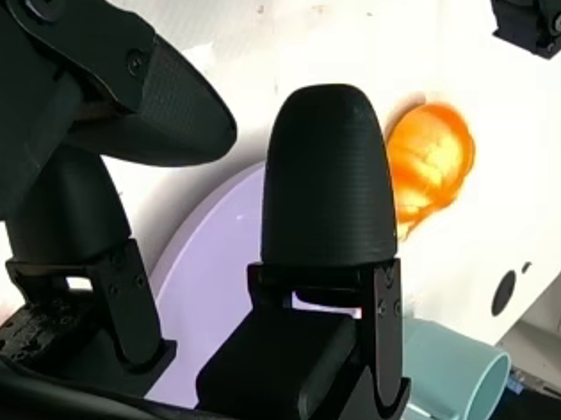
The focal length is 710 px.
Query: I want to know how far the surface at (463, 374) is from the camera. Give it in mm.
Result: 538
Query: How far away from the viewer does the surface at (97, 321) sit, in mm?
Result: 125
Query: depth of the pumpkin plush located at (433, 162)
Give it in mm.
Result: 482
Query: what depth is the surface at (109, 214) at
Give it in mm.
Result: 128
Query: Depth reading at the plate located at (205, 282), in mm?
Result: 382
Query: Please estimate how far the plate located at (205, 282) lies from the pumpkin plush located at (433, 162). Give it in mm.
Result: 190
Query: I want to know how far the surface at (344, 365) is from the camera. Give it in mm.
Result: 118
